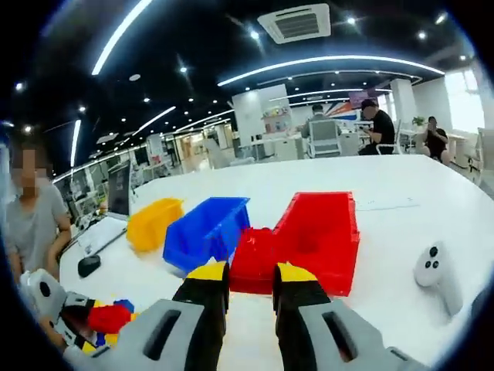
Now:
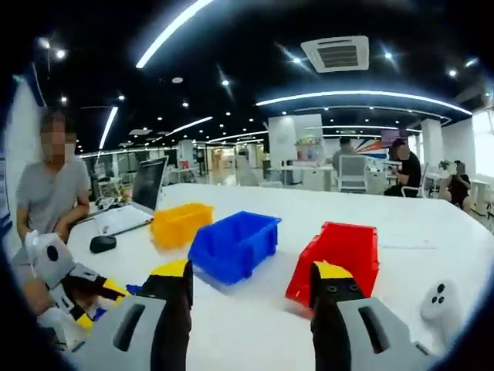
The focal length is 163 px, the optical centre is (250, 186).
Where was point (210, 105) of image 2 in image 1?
[171, 95]
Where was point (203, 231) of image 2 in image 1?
[172, 227]
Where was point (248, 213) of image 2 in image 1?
[216, 198]
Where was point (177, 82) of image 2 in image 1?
[134, 79]
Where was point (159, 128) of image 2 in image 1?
[125, 130]
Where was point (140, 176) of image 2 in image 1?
[112, 184]
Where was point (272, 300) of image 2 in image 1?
hidden
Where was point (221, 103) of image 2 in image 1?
[182, 91]
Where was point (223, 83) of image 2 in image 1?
[181, 69]
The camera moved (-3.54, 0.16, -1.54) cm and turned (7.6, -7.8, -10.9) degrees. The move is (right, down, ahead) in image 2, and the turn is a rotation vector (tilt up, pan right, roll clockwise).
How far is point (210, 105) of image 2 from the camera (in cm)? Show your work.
Match in image 1: (171, 95)
Lens distortion: too large to triangulate
Depth ≈ 381.6 cm
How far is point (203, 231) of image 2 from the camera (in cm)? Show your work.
Match in image 1: (172, 227)
Lens distortion: too large to triangulate
Depth ≈ 30.5 cm
